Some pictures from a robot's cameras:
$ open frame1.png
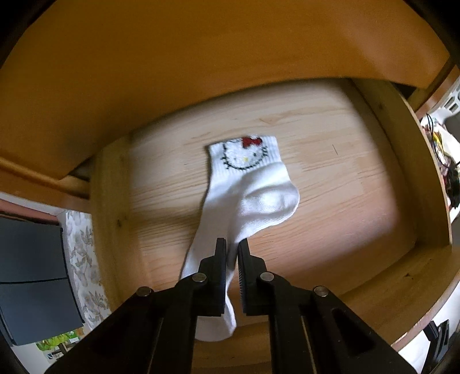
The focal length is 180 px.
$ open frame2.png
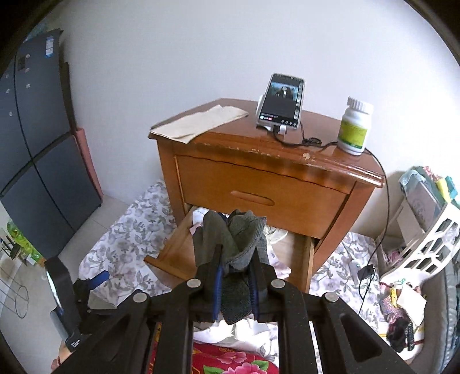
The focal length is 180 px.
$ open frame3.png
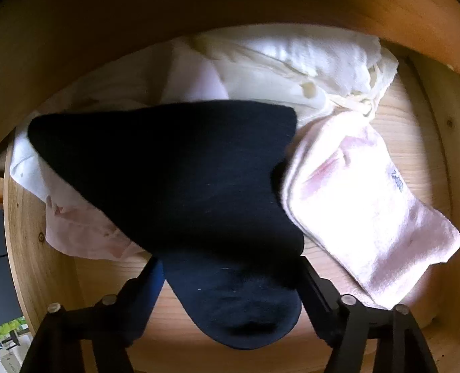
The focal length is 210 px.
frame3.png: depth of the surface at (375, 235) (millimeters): 124
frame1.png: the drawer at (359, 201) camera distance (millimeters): 181
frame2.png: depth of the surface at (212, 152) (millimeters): 345
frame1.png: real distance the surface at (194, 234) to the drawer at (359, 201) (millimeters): 212
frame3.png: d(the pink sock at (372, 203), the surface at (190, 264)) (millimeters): 131
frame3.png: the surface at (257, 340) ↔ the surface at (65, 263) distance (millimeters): 184
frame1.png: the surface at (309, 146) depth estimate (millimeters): 203
